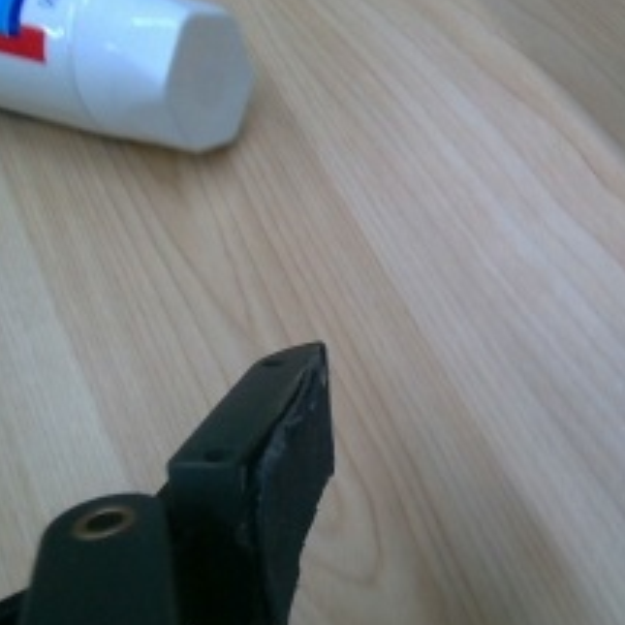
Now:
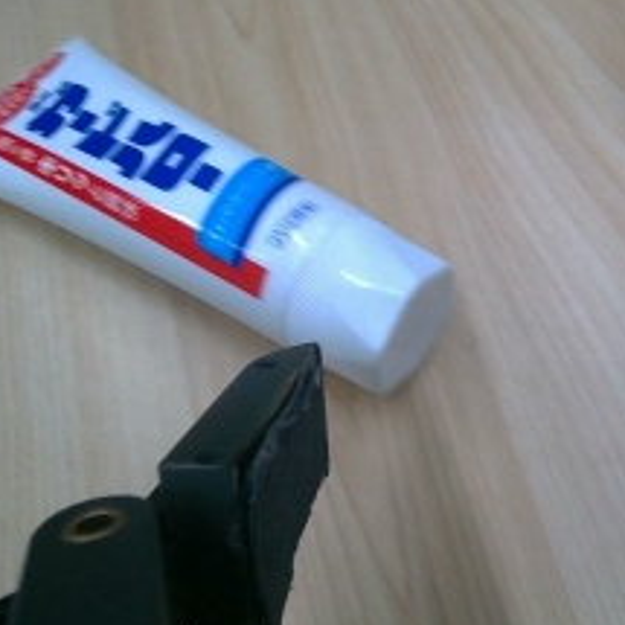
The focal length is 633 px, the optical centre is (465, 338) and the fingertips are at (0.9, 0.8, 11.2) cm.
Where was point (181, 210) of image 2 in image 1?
out of view
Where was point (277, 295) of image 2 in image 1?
[59, 53]
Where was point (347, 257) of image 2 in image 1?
[119, 3]
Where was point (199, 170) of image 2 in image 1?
out of view
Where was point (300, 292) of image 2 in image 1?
[81, 44]
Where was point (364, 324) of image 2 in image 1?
[147, 62]
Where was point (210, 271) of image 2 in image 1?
out of view
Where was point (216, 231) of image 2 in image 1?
out of view
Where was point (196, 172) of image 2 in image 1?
out of view
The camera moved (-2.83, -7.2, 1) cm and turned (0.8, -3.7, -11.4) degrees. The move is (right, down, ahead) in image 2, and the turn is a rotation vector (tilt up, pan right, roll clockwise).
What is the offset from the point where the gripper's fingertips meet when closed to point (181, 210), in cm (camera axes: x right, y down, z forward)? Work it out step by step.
Match in image 1: out of view, so can't triangulate
Depth ≈ 15.1 cm
Right of the camera = (x - centre x) × depth / focal length = (181 - 465) × 15.1 / 633 = -6.8 cm
Down from the camera = (y - centre y) × depth / focal length = (210 - 338) × 15.1 / 633 = -3.1 cm
Offset = (right, down, depth) - fingertips = (-6.8, -3.1, 15.1) - (0.9, 0.8, 11.2) = (-7.7, -3.9, 3.9) cm
Would the fingertips close on that exact spot? no
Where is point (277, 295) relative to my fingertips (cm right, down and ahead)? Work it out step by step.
Match in image 1: (59, 53)
Lens distortion: small
Without the rotation = (59, 53) rotated by (-0.8, 3.7, 11.4) degrees = (176, 6)
Disparity in y = 6 - 295 = -289 px
Pixels from centre = 6 - 338 = -332 px
Depth = (focal length × move down - pixels from centre × move ahead) / disparity = (633 × (-7.2) - (-332) × 1) / (-289) = (-4557.6 - (-332)) / (-289) = -4225.6 / (-289) = 14.6 cm
Right of the camera = (x - centre x) × depth / focal length = (277 - 465) × 14.6 / 633 = -4.3 cm
Down from the camera = (y - centre y) × depth / focal length = (295 - 338) × 14.6 / 633 = -1.0 cm
Offset = (right, down, depth) - fingertips = (-4.3, -1.0, 14.6) - (0.9, 0.8, 11.2) = (-5.2, -1.8, 3.4) cm
Would the fingertips close on that exact spot? no
